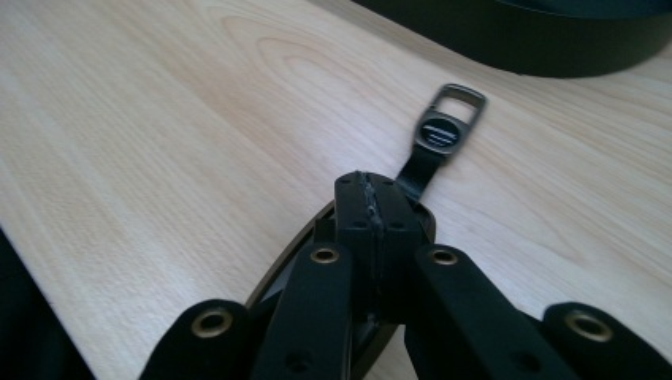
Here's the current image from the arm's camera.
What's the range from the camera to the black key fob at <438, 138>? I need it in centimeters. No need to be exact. Approx. 14 centimeters
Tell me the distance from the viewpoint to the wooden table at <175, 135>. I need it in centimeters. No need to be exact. Approx. 15 centimeters
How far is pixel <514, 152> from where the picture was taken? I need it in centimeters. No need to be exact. Approx. 14 centimeters
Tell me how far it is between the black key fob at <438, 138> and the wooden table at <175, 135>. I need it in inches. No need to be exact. Approx. 4 inches
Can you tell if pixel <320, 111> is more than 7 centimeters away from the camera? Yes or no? Yes
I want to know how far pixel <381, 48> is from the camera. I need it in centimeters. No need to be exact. Approx. 18 centimeters
